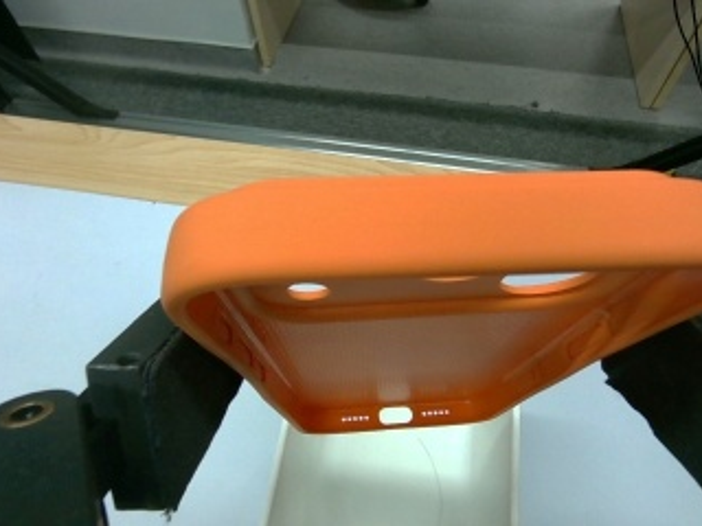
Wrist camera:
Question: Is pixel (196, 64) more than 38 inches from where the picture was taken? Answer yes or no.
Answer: Yes.

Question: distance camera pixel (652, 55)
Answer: About 128.1 centimetres.

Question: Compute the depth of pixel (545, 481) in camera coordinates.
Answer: About 26.3 centimetres.

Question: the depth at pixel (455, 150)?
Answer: About 128.9 centimetres.

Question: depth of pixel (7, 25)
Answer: About 147.1 centimetres.

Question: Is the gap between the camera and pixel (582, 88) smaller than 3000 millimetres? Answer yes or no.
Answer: Yes.

